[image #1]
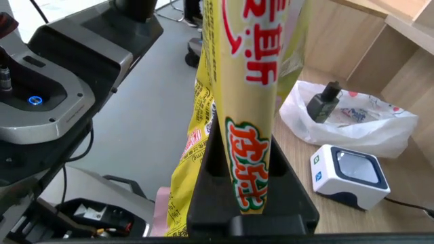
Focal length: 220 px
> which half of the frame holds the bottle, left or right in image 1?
right
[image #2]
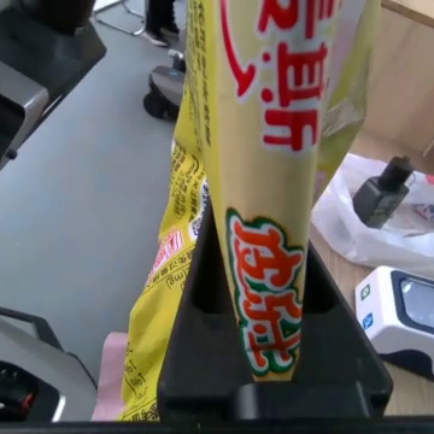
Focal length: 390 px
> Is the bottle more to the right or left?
right
